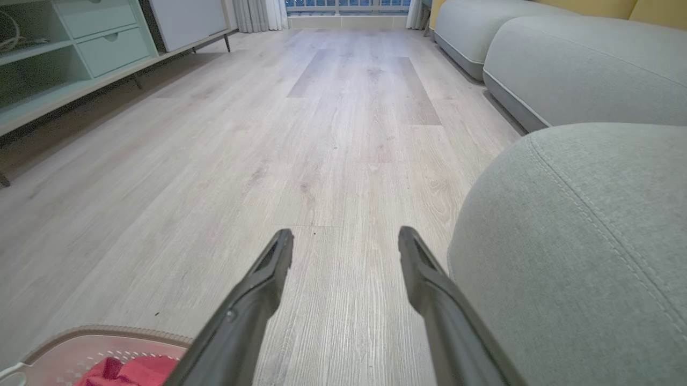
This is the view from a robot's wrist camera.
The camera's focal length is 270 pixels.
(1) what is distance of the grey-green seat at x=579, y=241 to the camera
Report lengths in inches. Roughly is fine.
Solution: Around 8in.
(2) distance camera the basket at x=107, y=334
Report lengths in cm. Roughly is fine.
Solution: The depth is 34cm.
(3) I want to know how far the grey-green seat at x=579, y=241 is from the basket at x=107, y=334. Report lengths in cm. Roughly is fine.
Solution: 53cm
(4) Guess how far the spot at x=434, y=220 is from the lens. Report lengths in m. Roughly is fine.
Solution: Close to 0.70m.
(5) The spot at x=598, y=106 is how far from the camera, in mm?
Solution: Maybe 664mm.
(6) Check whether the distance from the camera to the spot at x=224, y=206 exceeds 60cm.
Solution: yes
